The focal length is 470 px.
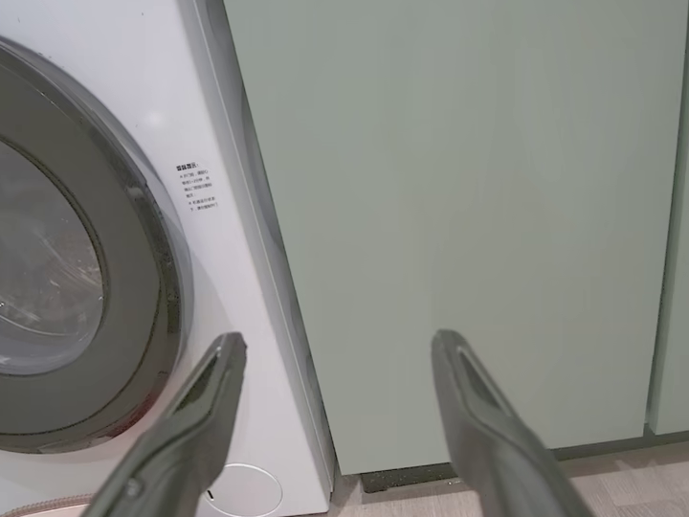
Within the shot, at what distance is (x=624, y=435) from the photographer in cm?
61.8

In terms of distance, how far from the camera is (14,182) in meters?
0.51

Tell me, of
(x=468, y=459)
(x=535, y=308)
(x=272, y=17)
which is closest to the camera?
(x=468, y=459)

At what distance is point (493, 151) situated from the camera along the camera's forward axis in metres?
0.49

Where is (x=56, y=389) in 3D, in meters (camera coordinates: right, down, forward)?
(-0.355, 0.160, 0.553)

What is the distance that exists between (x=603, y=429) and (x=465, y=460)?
2.149 ft

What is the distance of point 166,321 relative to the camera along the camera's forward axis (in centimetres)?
49.9

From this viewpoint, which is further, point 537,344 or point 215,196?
point 537,344

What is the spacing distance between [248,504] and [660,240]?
63.3cm

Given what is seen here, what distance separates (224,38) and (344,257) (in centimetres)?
24.4

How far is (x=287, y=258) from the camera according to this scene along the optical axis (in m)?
0.53

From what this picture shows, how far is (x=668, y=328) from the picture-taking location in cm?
56.0

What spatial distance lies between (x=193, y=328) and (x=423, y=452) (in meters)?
0.35

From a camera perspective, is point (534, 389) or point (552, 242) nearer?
point (552, 242)

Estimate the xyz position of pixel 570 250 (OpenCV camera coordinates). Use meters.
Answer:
(0.251, -0.008, 0.526)

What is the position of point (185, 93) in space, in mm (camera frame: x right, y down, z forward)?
(-151, -155, 456)

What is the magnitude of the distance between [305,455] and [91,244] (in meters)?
0.38

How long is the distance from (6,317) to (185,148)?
0.36 meters

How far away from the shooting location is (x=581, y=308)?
551 mm

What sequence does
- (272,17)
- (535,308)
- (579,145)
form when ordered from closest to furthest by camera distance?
1. (272,17)
2. (579,145)
3. (535,308)

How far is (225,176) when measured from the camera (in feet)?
1.58

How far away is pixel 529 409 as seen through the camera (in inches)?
23.78

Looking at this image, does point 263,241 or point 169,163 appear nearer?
point 169,163
